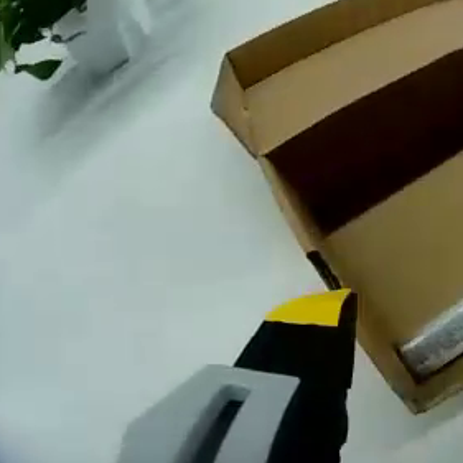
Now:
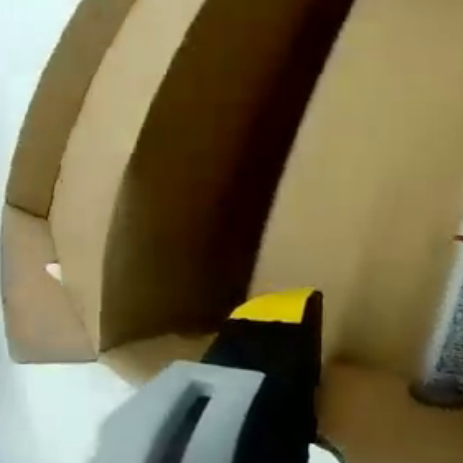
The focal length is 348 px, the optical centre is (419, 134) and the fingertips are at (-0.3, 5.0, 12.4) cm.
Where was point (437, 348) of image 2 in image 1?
[429, 331]
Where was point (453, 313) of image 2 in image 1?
[455, 317]
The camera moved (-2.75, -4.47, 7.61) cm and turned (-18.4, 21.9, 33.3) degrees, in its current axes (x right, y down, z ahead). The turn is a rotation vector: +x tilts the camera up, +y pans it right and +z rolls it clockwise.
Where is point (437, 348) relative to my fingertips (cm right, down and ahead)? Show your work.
Match in image 1: (429, 331)
Lens distortion: too large to triangulate
Estimated depth: about 13.3 cm
Right of the camera: about 0.8 cm
Down from the camera: about 9.5 cm
Offset = (right, down, depth) - fingertips = (0.8, 9.5, 13.3) - (-0.3, 5.0, 12.4) = (1.1, 4.5, 0.9) cm
Would the fingertips close on that exact spot? no
